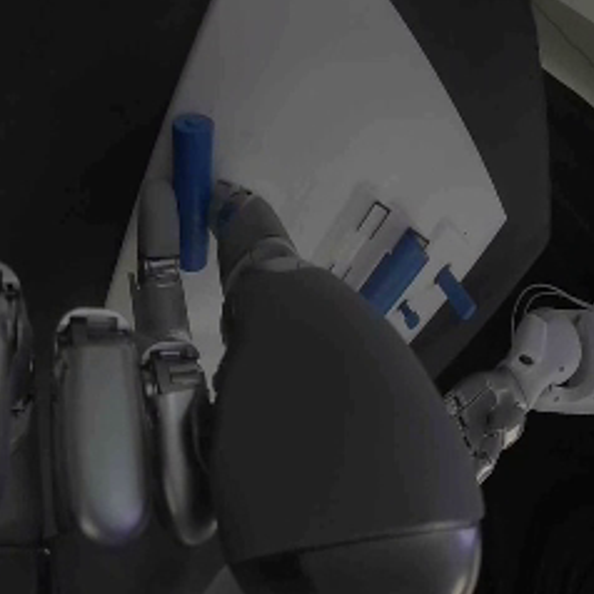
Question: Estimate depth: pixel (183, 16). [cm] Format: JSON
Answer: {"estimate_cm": 9.1}

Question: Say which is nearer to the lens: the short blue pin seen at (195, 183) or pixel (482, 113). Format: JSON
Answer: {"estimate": "short blue pin seen at (195, 183)"}

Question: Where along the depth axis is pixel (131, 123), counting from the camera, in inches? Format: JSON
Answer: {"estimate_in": 4.0}

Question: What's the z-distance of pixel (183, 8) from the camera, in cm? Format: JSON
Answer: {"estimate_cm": 8.9}

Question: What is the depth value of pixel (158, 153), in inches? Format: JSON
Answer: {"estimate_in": 4.5}

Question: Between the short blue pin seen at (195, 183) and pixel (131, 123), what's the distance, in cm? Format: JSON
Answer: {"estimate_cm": 3.0}

